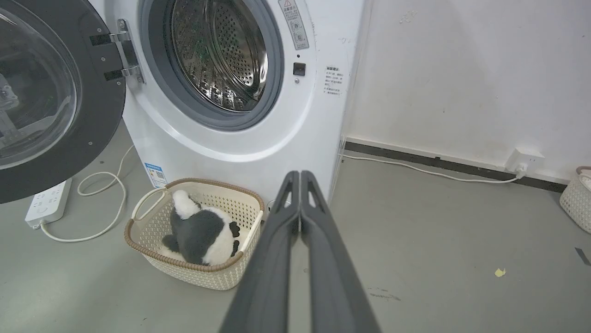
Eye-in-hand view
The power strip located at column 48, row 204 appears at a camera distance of 71 cm.
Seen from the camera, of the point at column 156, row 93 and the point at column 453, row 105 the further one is the point at column 453, row 105.
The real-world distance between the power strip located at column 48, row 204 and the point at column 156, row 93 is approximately 58 cm.
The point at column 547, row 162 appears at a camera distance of 82 cm.
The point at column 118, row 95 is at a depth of 52 cm.
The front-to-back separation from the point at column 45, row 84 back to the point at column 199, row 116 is 20 cm.
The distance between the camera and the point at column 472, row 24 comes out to 68 cm.
